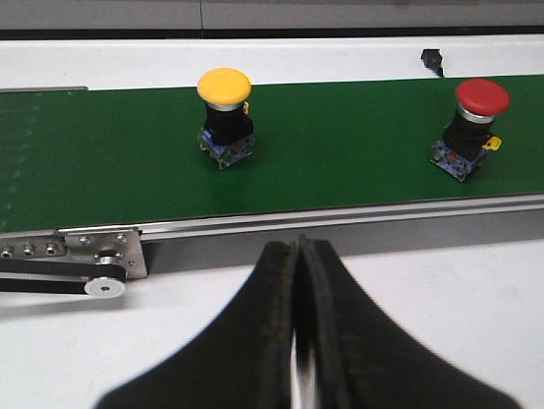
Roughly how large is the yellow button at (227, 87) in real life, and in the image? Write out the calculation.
True size ~ 3.7 cm
Endpoints: (197, 87), (250, 87)
Size in pixels = 250 - 197 = 53 px
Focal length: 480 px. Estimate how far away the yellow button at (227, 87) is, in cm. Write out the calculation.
Distance = focal length * true size / size in pixels = 480 * 3.7 / 53 = 33.5 cm
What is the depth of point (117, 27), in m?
0.597
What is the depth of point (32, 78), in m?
0.538
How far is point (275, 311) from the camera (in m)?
0.083
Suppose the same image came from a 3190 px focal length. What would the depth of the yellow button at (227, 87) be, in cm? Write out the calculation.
Distance = focal length * true size / size in pixels = 3190 * 3.7 / 53 = 222.7 cm
